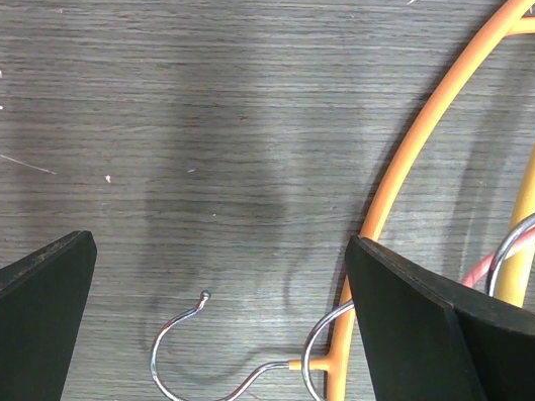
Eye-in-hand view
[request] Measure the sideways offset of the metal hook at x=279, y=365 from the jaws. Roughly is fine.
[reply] 0.03 meters right
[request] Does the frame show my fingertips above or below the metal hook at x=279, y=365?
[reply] above
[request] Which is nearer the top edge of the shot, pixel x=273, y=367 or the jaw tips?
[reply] the jaw tips
